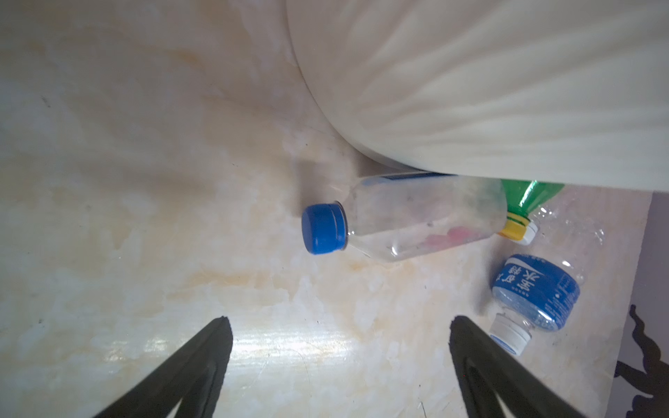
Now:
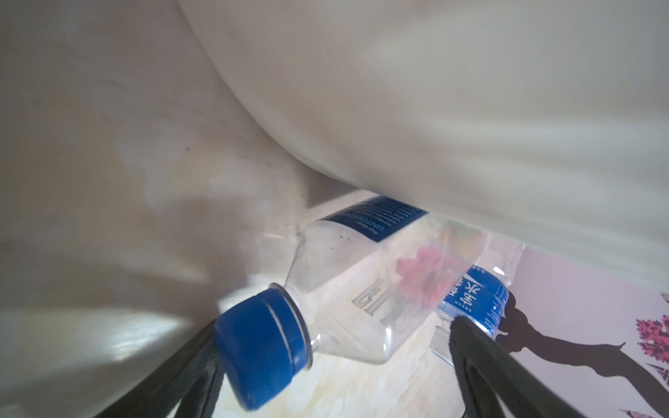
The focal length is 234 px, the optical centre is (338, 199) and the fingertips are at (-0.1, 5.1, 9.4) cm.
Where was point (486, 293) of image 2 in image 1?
[548, 282]
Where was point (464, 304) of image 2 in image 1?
[521, 289]
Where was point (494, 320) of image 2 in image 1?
[558, 308]
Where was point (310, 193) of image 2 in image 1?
[362, 170]
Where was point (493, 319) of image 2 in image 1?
[557, 307]
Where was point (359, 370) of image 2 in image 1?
[413, 326]
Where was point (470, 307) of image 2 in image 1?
[528, 292]
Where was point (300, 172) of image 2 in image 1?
[357, 158]
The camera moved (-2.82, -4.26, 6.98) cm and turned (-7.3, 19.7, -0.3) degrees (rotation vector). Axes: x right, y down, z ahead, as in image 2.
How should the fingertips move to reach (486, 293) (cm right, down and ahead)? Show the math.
Same point in image 1: (548, 282)
Lens distortion: small
Corrected for the turn = (548, 282) rotated by (7.3, -19.7, 0.3) degrees = (429, 238)
Shift in x = 429 − 486 = -57 px
Pixels from centre = 429 − 338 = 91 px
Depth = (focal length × move right − pixels from centre × move ahead) ÷ shift = (234 × (-2.82) − 91 × 6.98) ÷ (-57) = (-659.88 − 635.18) ÷ (-57) = -1295.06 ÷ (-57) = 22.7 cm
Right of the camera ≈ 14.4 cm
Down from the camera ≈ 8.6 cm
Offset = (right, down, depth) − fingertips = (14.4, 8.6, 22.7) − (-0.1, 5.1, 9.4) = (14.5, 3.5, 13.3) cm
Would the fingertips close on that exact spot? no
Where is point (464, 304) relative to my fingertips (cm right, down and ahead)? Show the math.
Same point in image 1: (521, 289)
Lens distortion: small
Corrected for the turn = (521, 289) rotated by (7.3, -19.7, 0.3) degrees = (411, 245)
Shift in y = 245 − 304 = -59 px
Pixels from centre = 245 − 199 = 46 px
Depth = (focal length × move down − pixels from centre × move ahead) ÷ shift = (234 × (-4.26) − 46 × 6.98) ÷ (-59) = (-996.84 − 321.08) ÷ (-59) = -1317.92 ÷ (-59) = 22.3 cm
Right of the camera ≈ 12.0 cm
Down from the camera ≈ 9.4 cm
Offset = (right, down, depth) − fingertips = (12.0, 9.4, 22.3) − (-0.1, 5.1, 9.4) = (12.1, 4.3, 12.9) cm
Would the fingertips close on that exact spot? no
